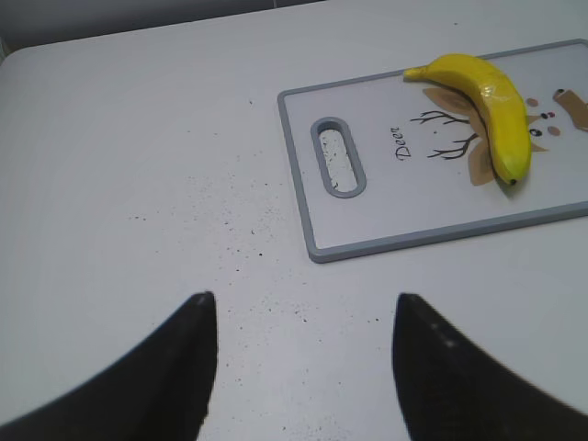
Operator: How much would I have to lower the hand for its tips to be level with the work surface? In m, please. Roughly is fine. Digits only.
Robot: 0.21
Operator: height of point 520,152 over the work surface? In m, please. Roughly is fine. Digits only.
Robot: 0.03
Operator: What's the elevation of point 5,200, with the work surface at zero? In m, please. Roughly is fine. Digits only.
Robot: 0.00
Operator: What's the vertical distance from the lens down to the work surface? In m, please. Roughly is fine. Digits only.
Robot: 0.32
